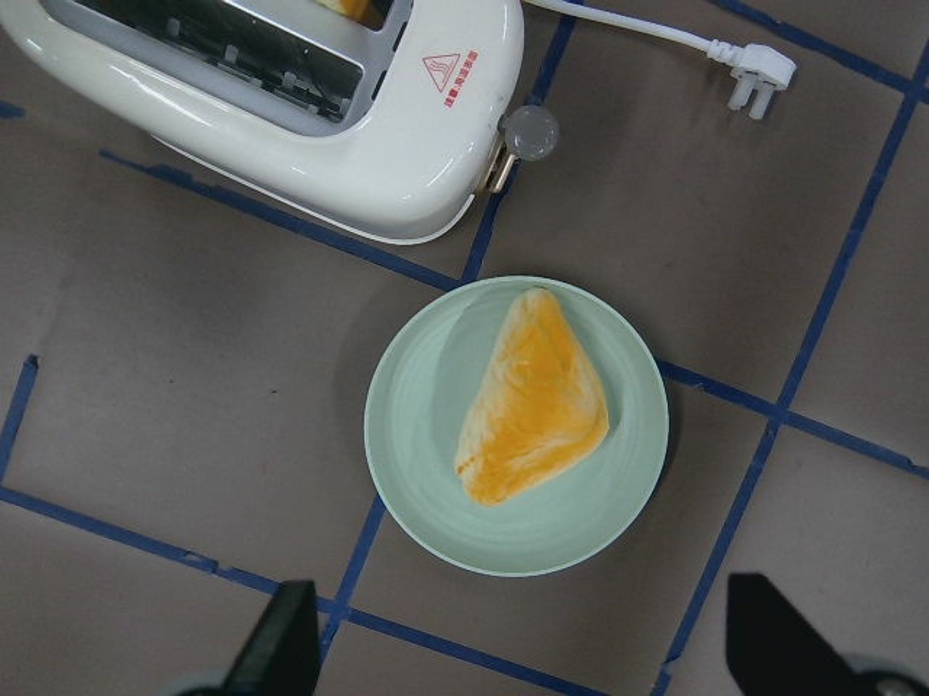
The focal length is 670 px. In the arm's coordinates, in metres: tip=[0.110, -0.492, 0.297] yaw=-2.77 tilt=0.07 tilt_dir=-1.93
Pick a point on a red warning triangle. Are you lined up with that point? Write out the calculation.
Red warning triangle: at (440, 65)
Going straight down, the gripper lands at: (467, 423)
Gap right in the picture ≈ -0.015 m
Gap up in the picture ≈ 0.173 m
Picture right, in the arm's axes = (cos(yaw), sin(yaw)) = (cos(-2.77), sin(-2.77)) = (-0.932, -0.363)
Picture up, in the arm's axes = (-sin(yaw), cos(yaw)) = (0.363, -0.932)
Move = gap right × picture right + gap up × picture up = -0.015 × (-0.932, -0.363) + 0.173 × (0.363, -0.932) = (0.077, -0.156) m
New position = tip + move = (0.110, -0.492) + (0.077, -0.156) = (0.187, -0.648) m
Length of the move = √(0.077² + (-0.156)²) = 0.174 m
Lined up (within 0.02 m)? 0.174 ≥ 0.02, so no
